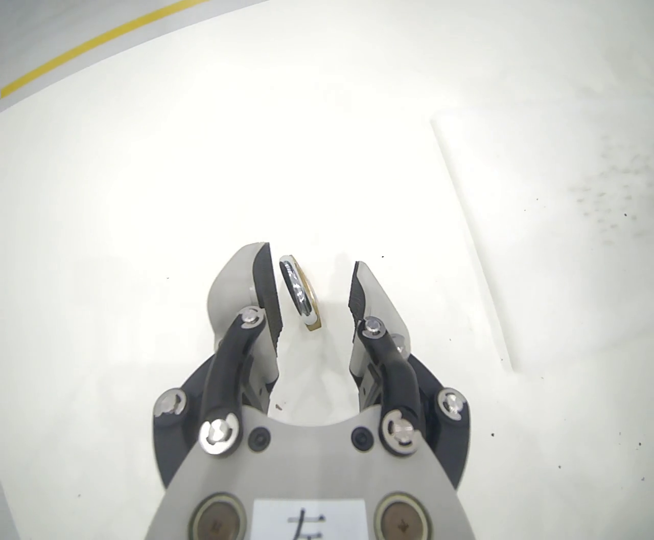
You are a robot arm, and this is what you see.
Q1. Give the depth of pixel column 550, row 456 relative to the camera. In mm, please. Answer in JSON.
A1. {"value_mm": 151}

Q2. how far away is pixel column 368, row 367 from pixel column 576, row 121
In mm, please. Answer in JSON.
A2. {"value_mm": 283}

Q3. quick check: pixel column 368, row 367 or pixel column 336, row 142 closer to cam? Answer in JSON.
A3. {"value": "pixel column 368, row 367"}

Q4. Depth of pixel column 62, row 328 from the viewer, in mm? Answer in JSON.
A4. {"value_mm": 175}

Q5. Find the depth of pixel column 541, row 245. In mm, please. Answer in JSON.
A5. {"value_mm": 173}

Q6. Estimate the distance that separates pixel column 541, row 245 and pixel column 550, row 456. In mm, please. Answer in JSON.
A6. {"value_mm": 150}

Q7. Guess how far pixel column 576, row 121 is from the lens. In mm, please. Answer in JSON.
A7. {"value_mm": 189}

